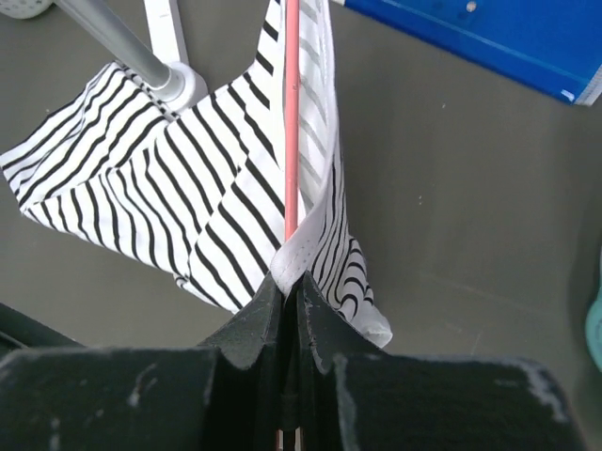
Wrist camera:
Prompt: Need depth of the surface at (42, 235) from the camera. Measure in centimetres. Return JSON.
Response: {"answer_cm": 41.1}

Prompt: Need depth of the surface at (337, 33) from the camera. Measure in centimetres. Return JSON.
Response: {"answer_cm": 35.5}

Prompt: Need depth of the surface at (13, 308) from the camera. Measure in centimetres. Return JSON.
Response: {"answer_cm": 40.9}

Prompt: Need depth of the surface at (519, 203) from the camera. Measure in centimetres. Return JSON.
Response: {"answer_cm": 29.2}

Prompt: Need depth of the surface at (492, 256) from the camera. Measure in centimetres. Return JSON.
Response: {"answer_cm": 29.2}

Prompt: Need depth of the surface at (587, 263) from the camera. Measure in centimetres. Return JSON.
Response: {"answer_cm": 27.4}

